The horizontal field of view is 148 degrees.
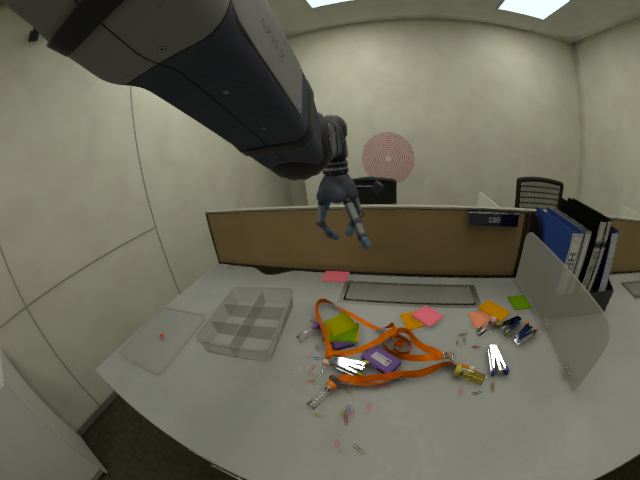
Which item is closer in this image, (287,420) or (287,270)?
(287,420)

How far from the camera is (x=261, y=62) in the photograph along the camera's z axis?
0.358ft

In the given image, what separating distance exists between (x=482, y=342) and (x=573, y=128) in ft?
10.621

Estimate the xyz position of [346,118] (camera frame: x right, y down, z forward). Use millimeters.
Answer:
(298, -1368, 2555)

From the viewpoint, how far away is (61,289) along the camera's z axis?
2.821 feet

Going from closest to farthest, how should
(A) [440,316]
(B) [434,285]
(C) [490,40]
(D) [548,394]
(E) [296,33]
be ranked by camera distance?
(D) [548,394] < (A) [440,316] < (B) [434,285] < (C) [490,40] < (E) [296,33]

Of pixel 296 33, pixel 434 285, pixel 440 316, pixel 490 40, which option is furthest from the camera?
pixel 296 33

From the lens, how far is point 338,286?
933mm

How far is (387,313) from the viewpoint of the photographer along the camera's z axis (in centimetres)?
75.2

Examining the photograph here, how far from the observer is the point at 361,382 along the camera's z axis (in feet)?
1.717

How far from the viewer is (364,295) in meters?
0.856

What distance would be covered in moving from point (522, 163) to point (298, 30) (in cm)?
300.4

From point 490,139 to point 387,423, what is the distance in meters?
2.868

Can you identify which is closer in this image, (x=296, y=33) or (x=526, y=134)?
(x=526, y=134)

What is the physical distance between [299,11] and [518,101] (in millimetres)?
2510

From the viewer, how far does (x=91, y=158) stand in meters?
1.028

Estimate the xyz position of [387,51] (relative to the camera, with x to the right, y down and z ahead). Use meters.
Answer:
(0.735, -2.053, 2.088)

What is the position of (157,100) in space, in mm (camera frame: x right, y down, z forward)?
(-1285, -1103, 1448)

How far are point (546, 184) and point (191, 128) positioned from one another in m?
2.988

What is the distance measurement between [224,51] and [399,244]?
92.4 centimetres

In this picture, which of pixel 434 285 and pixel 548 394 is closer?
pixel 548 394

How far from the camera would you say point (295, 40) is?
2287 millimetres

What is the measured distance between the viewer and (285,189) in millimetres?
3729
